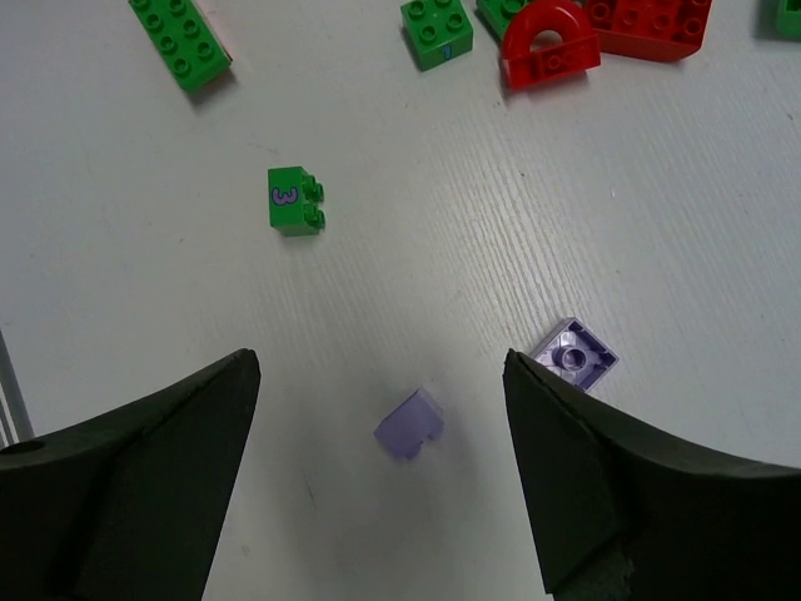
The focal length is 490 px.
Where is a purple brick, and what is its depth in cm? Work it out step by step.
Position in the image: (416, 422)
Edge pixels: (387, 448), (433, 408)
Apparent size = √((433 − 387)² + (448 − 408)²) = 61 px
Actual size ≈ 3.2 cm
Depth = focal length × actual size / apparent size = 490 × 3.2 / 61 = 25.7 cm
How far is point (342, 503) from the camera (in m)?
0.284
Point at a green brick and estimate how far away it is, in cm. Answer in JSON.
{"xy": [182, 36], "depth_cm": 27.8}
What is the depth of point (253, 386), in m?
0.148
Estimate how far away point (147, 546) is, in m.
0.086
